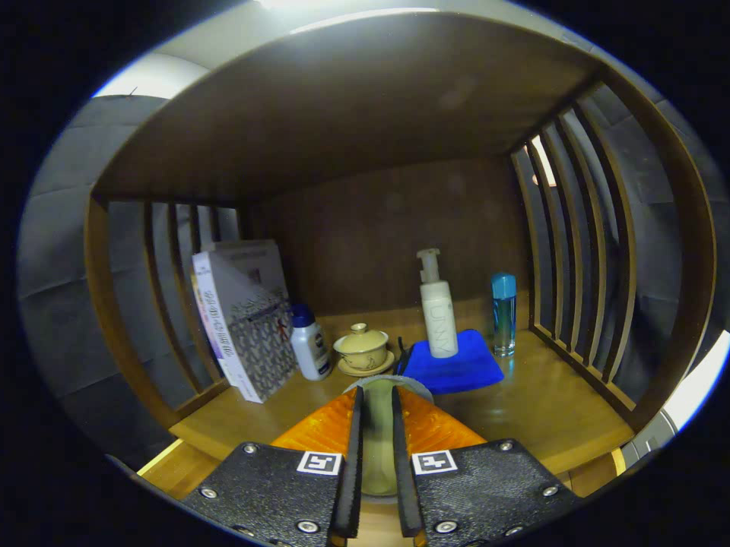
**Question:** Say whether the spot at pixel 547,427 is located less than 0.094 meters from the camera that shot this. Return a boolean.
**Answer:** False

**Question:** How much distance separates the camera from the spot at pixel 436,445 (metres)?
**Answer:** 0.066 meters

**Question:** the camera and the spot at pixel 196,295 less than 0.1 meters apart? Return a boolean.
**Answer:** False

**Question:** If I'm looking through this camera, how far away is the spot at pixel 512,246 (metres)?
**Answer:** 0.370 meters

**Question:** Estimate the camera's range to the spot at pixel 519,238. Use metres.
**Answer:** 0.365 meters

